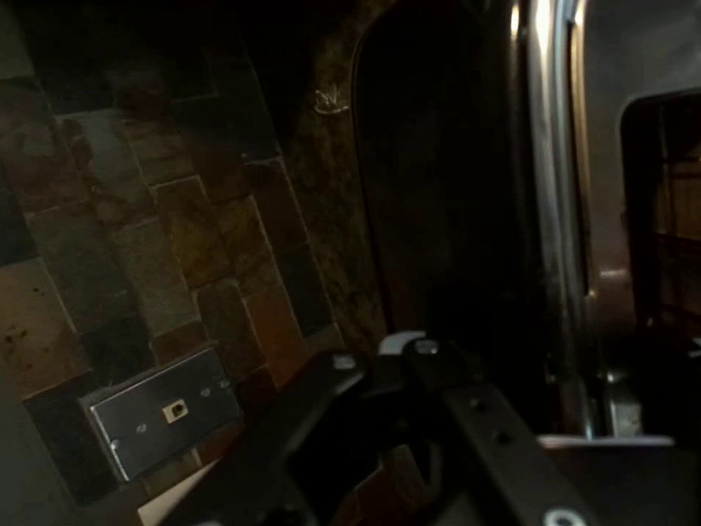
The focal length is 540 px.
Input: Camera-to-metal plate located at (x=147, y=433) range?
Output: 47.7 centimeters
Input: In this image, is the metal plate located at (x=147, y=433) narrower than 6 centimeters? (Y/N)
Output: N
